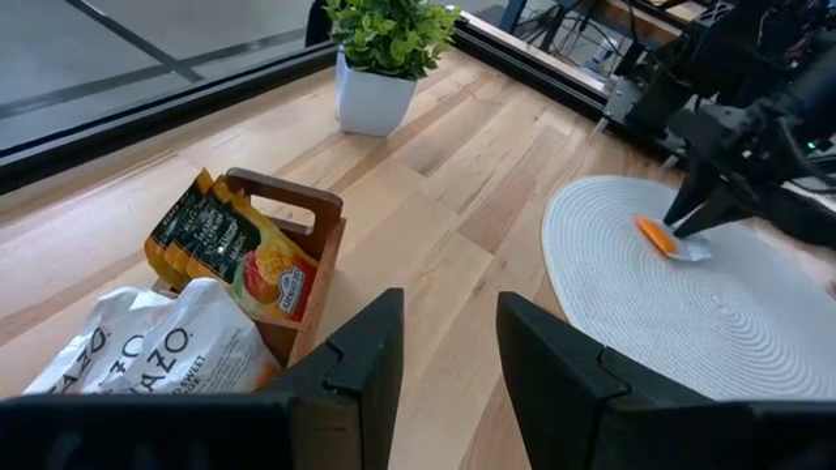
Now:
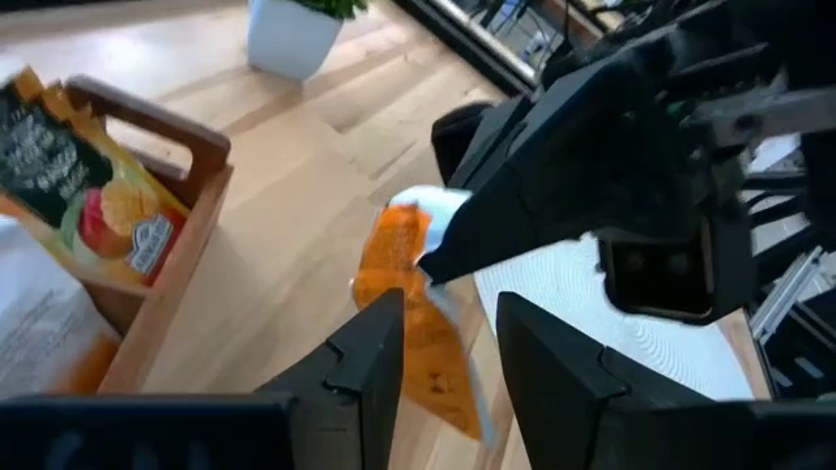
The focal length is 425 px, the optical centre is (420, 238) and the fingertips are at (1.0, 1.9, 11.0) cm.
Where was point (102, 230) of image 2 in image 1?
[259, 281]
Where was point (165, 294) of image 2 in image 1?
[310, 326]
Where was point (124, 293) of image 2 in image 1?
[283, 327]
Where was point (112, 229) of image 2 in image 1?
[265, 280]
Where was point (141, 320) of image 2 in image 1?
[297, 347]
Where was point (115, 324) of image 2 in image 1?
[275, 353]
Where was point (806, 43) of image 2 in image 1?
out of view
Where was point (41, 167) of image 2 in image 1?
[218, 239]
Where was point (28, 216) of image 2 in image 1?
[214, 275]
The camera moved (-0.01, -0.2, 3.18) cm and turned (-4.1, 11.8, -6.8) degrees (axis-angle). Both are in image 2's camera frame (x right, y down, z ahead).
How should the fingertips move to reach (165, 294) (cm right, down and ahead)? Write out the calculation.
Same point in image 1: (310, 326)
Lens distortion: small, but there's too little parallax to triangulate reliably
Depth by eye ≈ 16.6 cm
Right of the camera = (x - centre x) * depth / focal length = (165 - 420) * 16.6 / 425 = -10.0 cm
Down from the camera = (y - centre y) * depth / focal length = (294 - 238) * 16.6 / 425 = 2.2 cm
From the fingertips = (right, down, depth) - fingertips = (-10.0, 2.2, 16.6) - (1.0, 1.9, 11.0) = (-11.0, 0.3, 5.6) cm
Between the fingers? no
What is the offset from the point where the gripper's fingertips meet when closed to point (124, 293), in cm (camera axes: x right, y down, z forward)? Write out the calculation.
Same point in image 1: (283, 327)
Lens distortion: small
Without the rotation = (283, 327) rotated by (4.1, -11.8, 6.8) degrees = (171, 279)
Disparity in x = 171 - 124 = 47 px
Pixels from centre = 171 - 420 = -249 px
Depth = (focal length * move right - pixels from centre * move ahead) / disparity = (425 * (-0.01) - (-249) * 3.18) / 47 = (-4.25 - (-791.82)) / 47 = 787.57 / 47 = 16.8 cm
Right of the camera ≈ -11.9 cm
Down from the camera ≈ 2.2 cm
From the fingertips = (right, down, depth) - fingertips = (-11.9, 2.2, 16.8) - (1.0, 1.9, 11.0) = (-12.9, 0.3, 5.8) cm
Between the fingers? no
